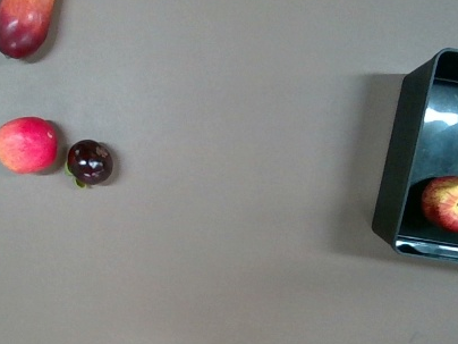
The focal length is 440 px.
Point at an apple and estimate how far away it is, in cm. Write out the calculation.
Pixel: (452, 199)
Opposite edges: (454, 176), (454, 232)
Size in pixels = 232 − 176 = 56 px
Actual size ≈ 7.2 cm
Distance = focal length × actual size ÷ size in pixels = 440 × 7.2 ÷ 56 = 56.6 cm
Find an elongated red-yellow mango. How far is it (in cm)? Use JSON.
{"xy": [24, 10], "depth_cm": 54.4}
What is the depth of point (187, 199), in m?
0.628
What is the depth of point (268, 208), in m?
0.626
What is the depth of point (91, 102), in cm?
61.1
